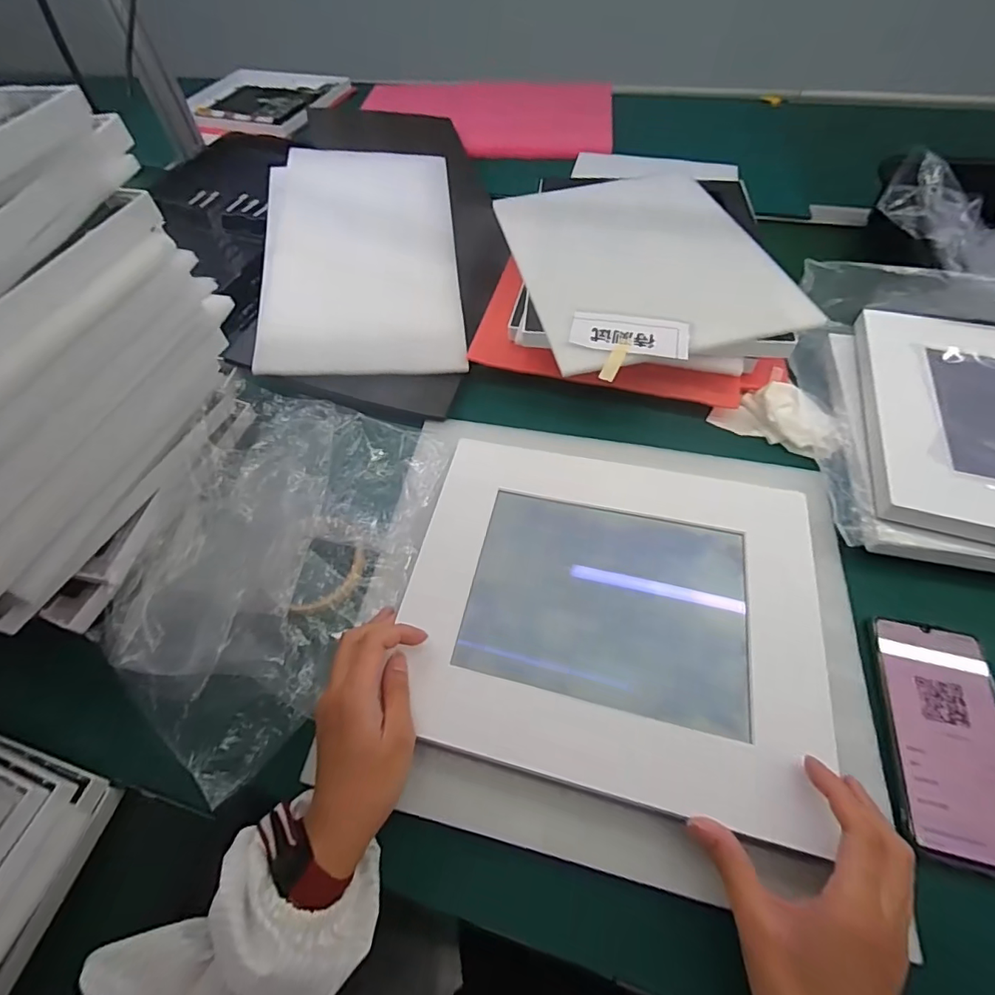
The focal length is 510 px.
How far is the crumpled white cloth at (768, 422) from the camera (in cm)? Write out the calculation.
Endpoints: (712, 410), (834, 451)
True size ≈ 12.6 cm
Size in the image = √((834 - 712)² + (451 - 410)²) = 129 px
Depth = focal length · true size / size in the image = 510 · 12.6 / 129 = 49.8 cm
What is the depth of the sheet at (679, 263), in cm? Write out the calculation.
Endpoints: (546, 338), (815, 304)
True size ≈ 29.5 cm
Size in the image = √((815 - 546)² + (338 - 304)²) = 271 px
Depth = focal length · true size / size in the image = 510 · 29.5 / 271 = 55.5 cm
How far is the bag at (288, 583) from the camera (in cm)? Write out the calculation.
Endpoints: (393, 423), (209, 808)
True size ≈ 37.2 cm
Size in the image = √((393 - 209)² + (808 - 423)²) = 427 px
Depth = focal length · true size / size in the image = 510 · 37.2 / 427 = 44.4 cm
